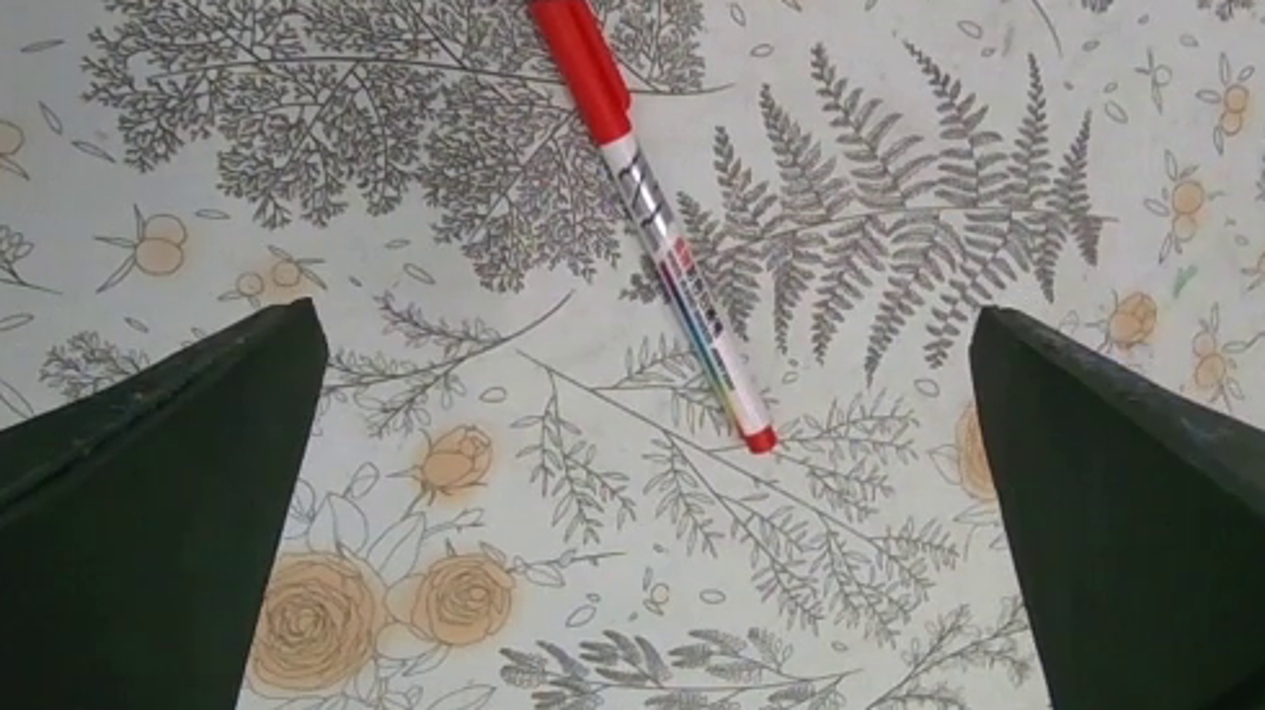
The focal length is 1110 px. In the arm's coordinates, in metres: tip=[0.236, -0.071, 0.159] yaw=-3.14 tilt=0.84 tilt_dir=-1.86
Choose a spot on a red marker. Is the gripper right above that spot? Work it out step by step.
Red marker: at (566, 21)
Going straight down, the gripper lands at: (475, 217)
Gap right in the picture ~ 0.021 m
Gap up in the picture ~ 0.051 m
Picture right, in the arm's axes = (cos(yaw), sin(yaw)) = (cos(-3.14), sin(-3.14)) = (-1.000, -0.002)
Picture up, in the arm's axes = (-sin(yaw), cos(yaw)) = (0.002, -1.000)
Move = gap right * picture right + gap up * picture up = 0.021 * (-1.000, -0.002) + 0.051 * (0.002, -1.000) = (-0.021, -0.051) m
Target = tip + move = (0.236, -0.071) + (-0.021, -0.051) = (0.215, -0.122) m
Length of the move = sqrt((-0.021)**2 + (-0.051)**2) = 0.055 m
Lined up (within 0.02 m)? 0.055 >= 0.02, so no
